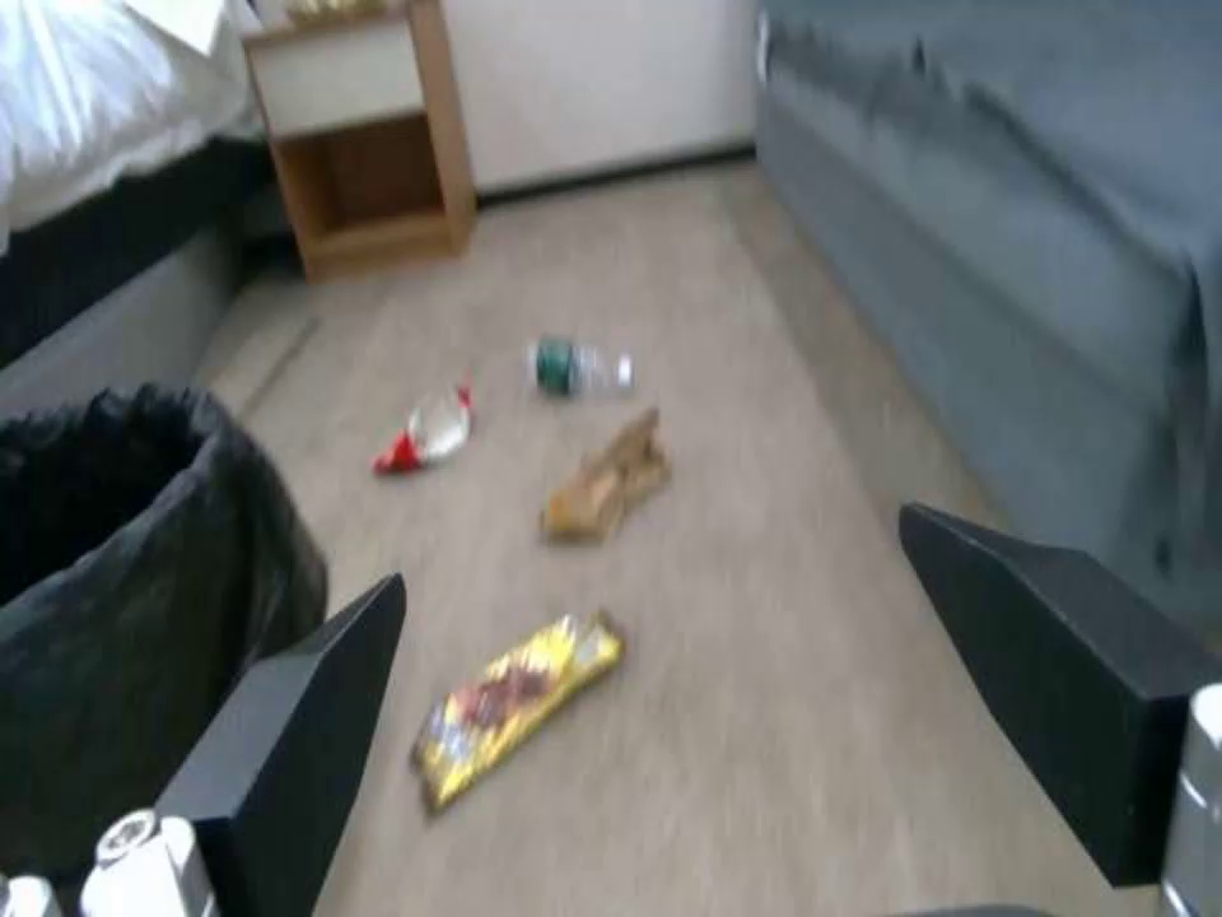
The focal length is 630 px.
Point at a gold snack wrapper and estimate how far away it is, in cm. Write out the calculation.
Location: (481, 721)
Edge pixels: (484, 670), (533, 730)
Size in pixels = √((533 - 484)² + (730 - 670)²) = 77 px
Real size ≈ 7.0 cm
Depth = focal length × real size / size in pixels = 630 × 7.0 / 77 = 57.3 cm
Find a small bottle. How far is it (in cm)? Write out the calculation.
Location: (567, 367)
Edge pixels: (530, 366), (632, 366)
Size in pixels = 632 - 530 = 102 px
Real size ≈ 15.3 cm
Depth = focal length × real size / size in pixels = 630 × 15.3 / 102 = 94.5 cm
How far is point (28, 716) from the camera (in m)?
0.30
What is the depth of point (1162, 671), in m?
0.08
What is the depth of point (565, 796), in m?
0.51
